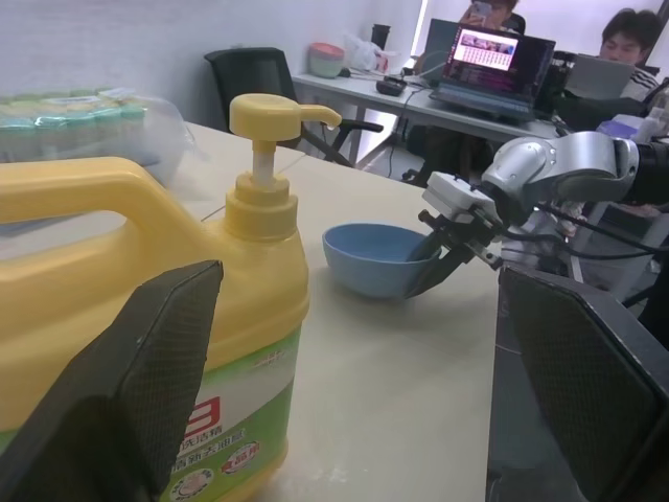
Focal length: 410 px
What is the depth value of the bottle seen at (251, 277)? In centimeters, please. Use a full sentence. Along the camera's viewing axis, the bottle seen at (251, 277) is 16.1 cm out.
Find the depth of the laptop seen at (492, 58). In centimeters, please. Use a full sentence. The depth of the laptop seen at (492, 58) is 141.7 cm.
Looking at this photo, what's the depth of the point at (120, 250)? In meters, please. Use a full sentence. The point at (120, 250) appears at a camera distance of 0.143 m.
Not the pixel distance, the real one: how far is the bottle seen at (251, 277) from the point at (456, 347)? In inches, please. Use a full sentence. The point at (456, 347) lies at a distance from the bottle seen at (251, 277) of about 11.0 in.
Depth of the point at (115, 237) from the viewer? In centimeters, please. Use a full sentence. The point at (115, 237) sits 14.4 cm from the camera.
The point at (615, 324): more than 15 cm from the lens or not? Nope
